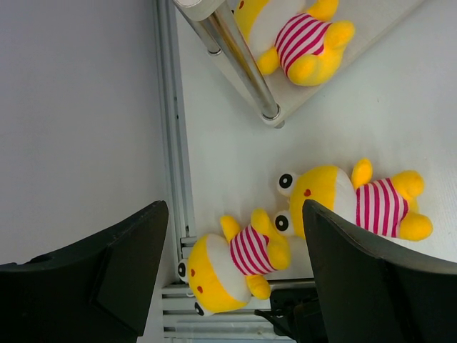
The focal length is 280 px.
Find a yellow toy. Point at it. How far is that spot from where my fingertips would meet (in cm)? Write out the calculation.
Where the fingertips would meet: pixel (233, 207), depth ~ 14.9 cm
Yellow toy: pixel (381, 206), depth ~ 37.6 cm
Forward = object depth - fingertip depth = 37.6 - 14.9 = 22.7 cm
Right of the fingertips ~ 20.2 cm
Down from the fingertips ~ 2.8 cm
Straight-line distance = sqrt(forward**2 + right**2 + down**2) = sqrt(22.7**2 + 20.2**2 + 2.8**2) = 30.5 cm
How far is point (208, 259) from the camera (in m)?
0.433
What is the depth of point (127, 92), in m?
0.527
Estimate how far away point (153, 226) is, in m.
0.125
